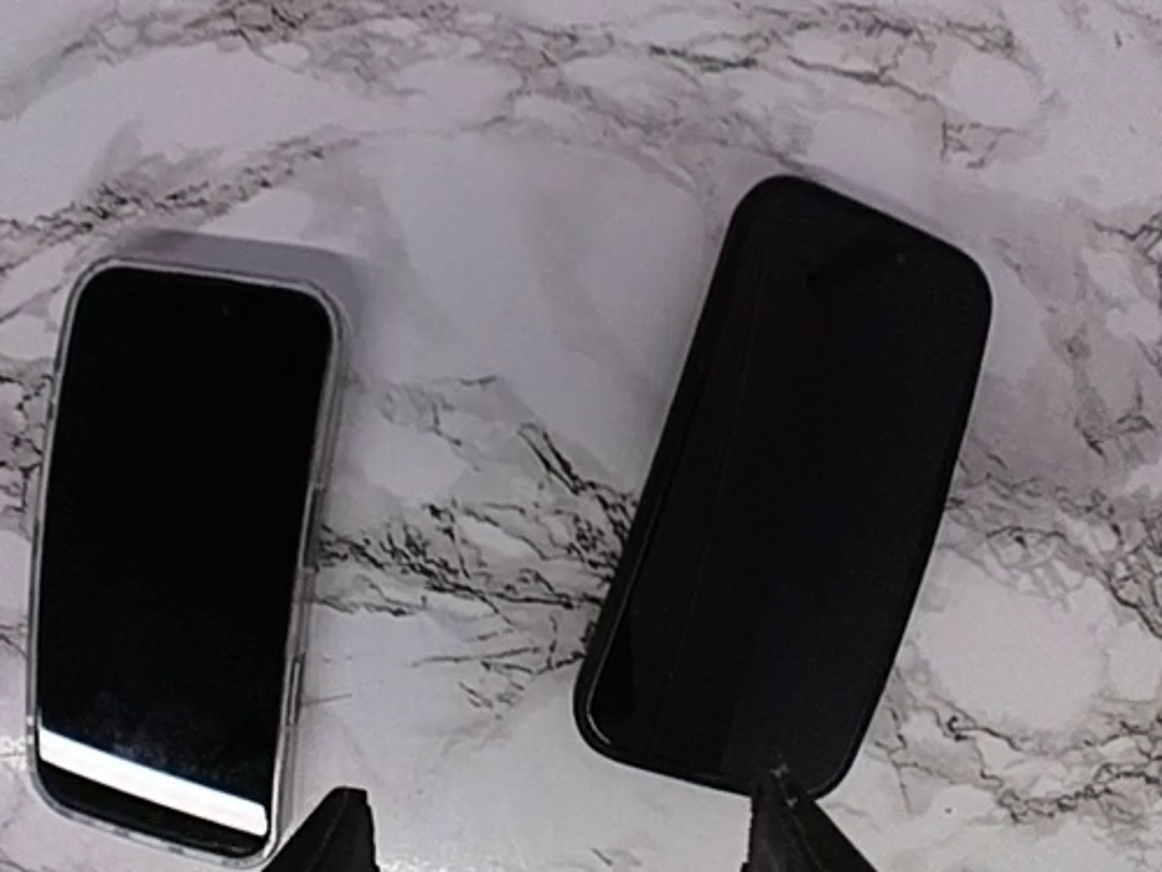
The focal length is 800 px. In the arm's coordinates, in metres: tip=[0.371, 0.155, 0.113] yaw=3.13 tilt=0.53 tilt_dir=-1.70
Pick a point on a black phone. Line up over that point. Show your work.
Black phone: at (796, 488)
Where the gripper would land: (533, 664)
Error right in the image ≈ 0.064 m
Error up in the image ≈ 0.043 m
Image right, in the arm's axes = (cos(yaw), sin(yaw)) = (cos(3.13), sin(3.13)) = (-1.000, 0.012)
Image up, in the arm's axes = (-sin(yaw), cos(yaw)) = (-0.012, -1.000)
Move = error right × image right + error up × image up = 0.064 × (-1.000, 0.012) + 0.043 × (-0.012, -1.000) = (-0.065, -0.042) m
Goal = tip + move = (0.371, 0.155) + (-0.065, -0.042) = (0.306, 0.113) m
Distance to move = √((-0.065)² + (-0.042)²) = 0.077 m
Lined up already (within 0.02 m)? 0.077 ≥ 0.02, so no
